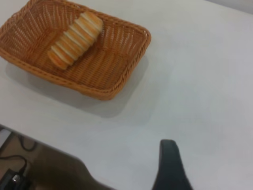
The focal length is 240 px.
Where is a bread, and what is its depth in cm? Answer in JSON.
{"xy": [75, 40], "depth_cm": 52.4}
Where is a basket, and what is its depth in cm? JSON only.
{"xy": [119, 79], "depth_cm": 44.4}
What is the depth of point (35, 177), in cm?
122.2
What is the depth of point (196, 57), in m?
0.596
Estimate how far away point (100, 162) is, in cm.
46.3
